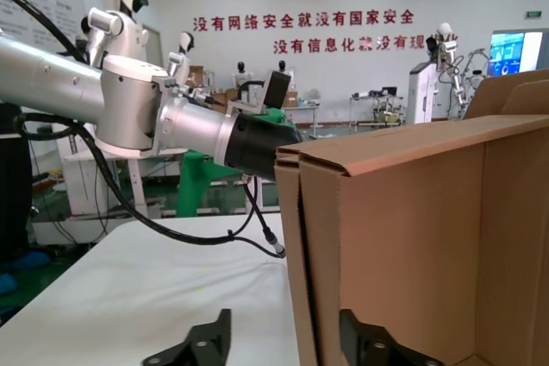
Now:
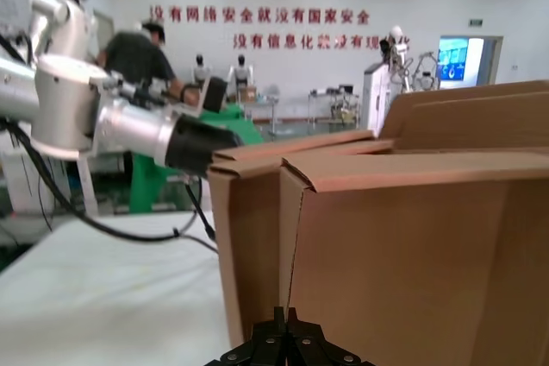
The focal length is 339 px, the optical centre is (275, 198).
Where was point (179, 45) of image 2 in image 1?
[221, 53]
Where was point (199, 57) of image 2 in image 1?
[241, 64]
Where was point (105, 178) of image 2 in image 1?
[152, 182]
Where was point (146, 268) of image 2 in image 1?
[201, 269]
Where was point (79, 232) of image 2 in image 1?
[138, 232]
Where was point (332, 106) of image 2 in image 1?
[374, 109]
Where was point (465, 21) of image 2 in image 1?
[521, 14]
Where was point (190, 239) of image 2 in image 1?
[244, 241]
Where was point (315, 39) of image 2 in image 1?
[356, 41]
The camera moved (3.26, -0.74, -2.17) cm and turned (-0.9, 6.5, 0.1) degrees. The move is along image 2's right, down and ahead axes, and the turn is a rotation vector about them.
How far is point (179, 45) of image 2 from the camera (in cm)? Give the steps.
Match in image 1: (221, 53)
Lens distortion: small
Corrected for the turn = (221, 53) rotated by (0.9, -6.5, -0.1) degrees = (180, 43)
Parallax in y = 43 - 45 = -2 px, too small to triangulate
Depth by eye: about 486.6 cm
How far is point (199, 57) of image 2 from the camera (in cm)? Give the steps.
Match in image 1: (241, 64)
Lens distortion: small
Corrected for the turn = (241, 64) rotated by (0.9, -6.5, -0.1) degrees = (201, 55)
Parallax in x = 201 - 199 = 2 px, too small to triangulate
Depth by eye: about 493.5 cm
